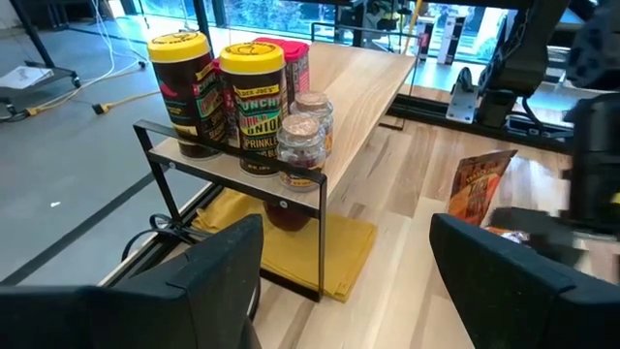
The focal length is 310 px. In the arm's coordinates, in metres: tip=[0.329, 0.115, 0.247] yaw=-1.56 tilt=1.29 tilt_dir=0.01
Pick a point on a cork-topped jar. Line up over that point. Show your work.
Cork-topped jar: at (313, 105)
Spot straight below the gripper: below the picture
Gap right in the picture ≈ -0.010 m
Gap up in the picture ≈ 0.187 m
Picture right, in the arm's axes = (cos(yaw), sin(yaw)) = (cos(-1.56), sin(-1.56)) = (0.011, -1.000)
Picture up, in the arm's axes = (-sin(yaw), cos(yaw)) = (1.000, 0.011)
Move = gap right × picture right + gap up × picture up = -0.010 × (0.011, -1.000) + 0.187 × (1.000, 0.011) = (0.187, 0.012) m
New position = tip + move = (0.329, 0.115) + (0.187, 0.012) = (0.516, 0.127) m
Distance to move = √(0.187² + 0.012²) = 0.187 m
Lined up to begin with (within 0.02 m)? 0.187 ≥ 0.02, so no
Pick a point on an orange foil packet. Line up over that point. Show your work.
Orange foil packet: at (480, 170)
Spot straight below the gripper: below the picture
Gap right in the picture ≈ 0.198 m
Gap up in the picture ≈ 0.240 m
Picture right, in the arm's axes = (cos(yaw), sin(yaw)) = (cos(-1.56), sin(-1.56)) = (0.011, -1.000)
Picture up, in the arm's axes = (-sin(yaw), cos(yaw)) = (1.000, 0.011)
Move = gap right × picture right + gap up × picture up = 0.198 × (0.011, -1.000) + 0.240 × (1.000, 0.011) = (0.242, -0.195) m
New position = tip + move = (0.329, 0.115) + (0.242, -0.195) = (0.571, -0.080) m
Distance to move = √(0.242² + (-0.195)²) = 0.311 m
Lined up to begin with (within 0.02 m)? 0.311 ≥ 0.02, so no
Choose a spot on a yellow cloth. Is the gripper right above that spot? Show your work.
Yellow cloth: at (292, 246)
Spot straight below the gripper: below the picture
Gap right in the picture ≈ -0.037 m
Gap up in the picture ≈ 0.194 m
Picture right, in the arm's axes = (cos(yaw), sin(yaw)) = (cos(-1.56), sin(-1.56)) = (0.011, -1.000)
Picture up, in the arm's axes = (-sin(yaw), cos(yaw)) = (1.000, 0.011)
Move = gap right × picture right + gap up × picture up = -0.037 × (0.011, -1.000) + 0.194 × (1.000, 0.011) = (0.194, 0.039) m
New position = tip + move = (0.329, 0.115) + (0.194, 0.039) = (0.523, 0.154) m
Distance to move = √(0.194² + 0.039²) = 0.198 m
Lined up (within 0.02 m)? 0.198 ≥ 0.02, so no
